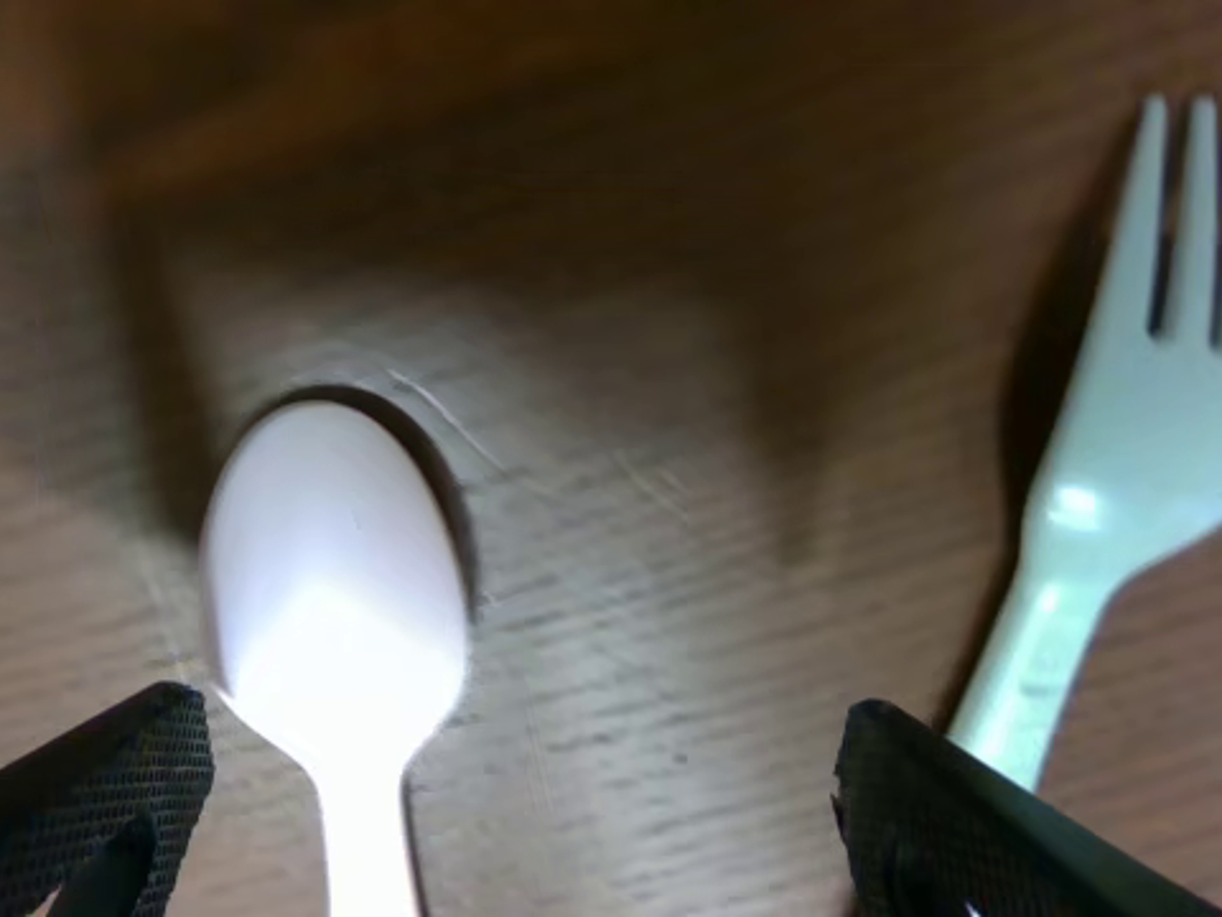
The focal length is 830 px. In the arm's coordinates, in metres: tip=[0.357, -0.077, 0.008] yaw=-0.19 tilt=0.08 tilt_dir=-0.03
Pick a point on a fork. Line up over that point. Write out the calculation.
Fork: at (1177, 406)
Spot straight below the gripper: (504, 643)
Gap right in the picture ≈ 0.075 m
Gap up in the picture ≈ 0.039 m
Picture right, in the arm's axes = (cos(yaw), sin(yaw)) = (cos(-0.19), sin(-0.19)) = (0.982, -0.189)
Picture up, in the arm's axes = (-sin(yaw), cos(yaw)) = (0.189, 0.982)
Move = gap right × picture right + gap up × picture up = 0.075 × (0.982, -0.189) + 0.039 × (0.189, 0.982) = (0.081, 0.024) m
New position = tip + move = (0.357, -0.077) + (0.081, 0.024) = (0.438, -0.053) m
Distance to move = √(0.081² + 0.024²) = 0.084 m
Lined up before moving (within 0.02 m)? 0.084 ≥ 0.02, so no
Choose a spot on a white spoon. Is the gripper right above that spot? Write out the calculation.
White spoon: at (329, 556)
Spot straight below the gripper: (504, 643)
Gap right in the picture ≈ -0.021 m
Gap up in the picture ≈ 0.020 m
Picture right, in the arm's axes = (cos(yaw), sin(yaw)) = (cos(-0.19), sin(-0.19)) = (0.982, -0.189)
Picture up, in the arm's axes = (-sin(yaw), cos(yaw)) = (0.189, 0.982)
Move = gap right × picture right + gap up × picture up = -0.021 × (0.982, -0.189) + 0.020 × (0.189, 0.982) = (-0.017, 0.024) m
New position = tip + move = (0.357, -0.077) + (-0.017, 0.024) = (0.340, -0.053) m
Distance to move = √((-0.017)² + 0.024²) = 0.029 m
Lined up (within 0.02 m)? 0.029 ≥ 0.02, so no
